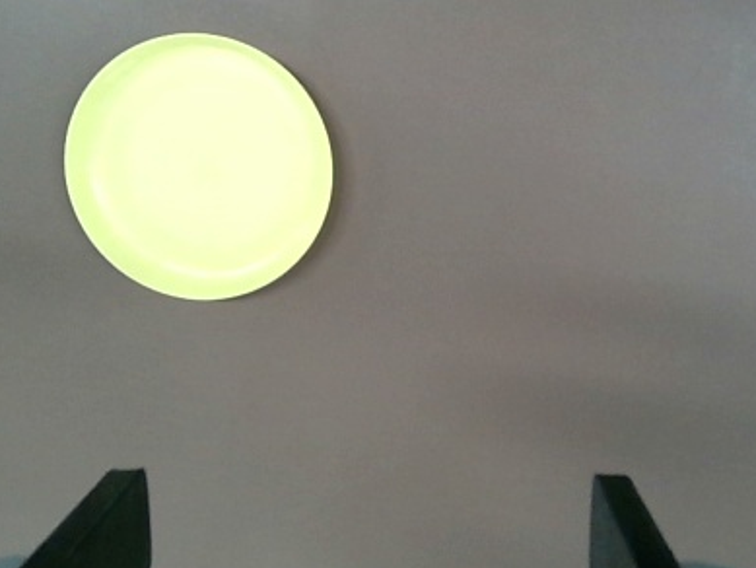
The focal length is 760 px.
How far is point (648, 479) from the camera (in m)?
0.564
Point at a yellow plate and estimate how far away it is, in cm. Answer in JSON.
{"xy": [197, 142], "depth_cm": 52.3}
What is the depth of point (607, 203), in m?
0.534
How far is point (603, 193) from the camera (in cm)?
53.3
